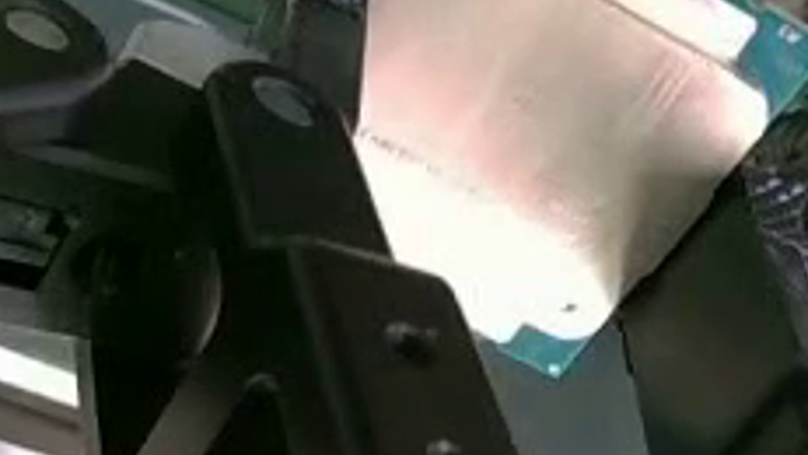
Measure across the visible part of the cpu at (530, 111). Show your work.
Physical size ≈ 4.2 cm
Edges: (366, 11), (700, 215)
Size in the image = √((700 - 366)² + (215 - 11)²) = 391 px
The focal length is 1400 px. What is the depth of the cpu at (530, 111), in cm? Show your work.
Distance = focal length · physical size / size in the image = 1400 · 4.2 / 391 = 15.0 cm
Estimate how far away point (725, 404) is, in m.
0.132
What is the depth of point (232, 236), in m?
0.095
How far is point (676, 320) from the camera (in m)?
0.146
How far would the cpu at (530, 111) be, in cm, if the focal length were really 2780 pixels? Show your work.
Distance = focal length · physical size / size in the image = 2780 · 4.2 / 391 = 29.9 cm
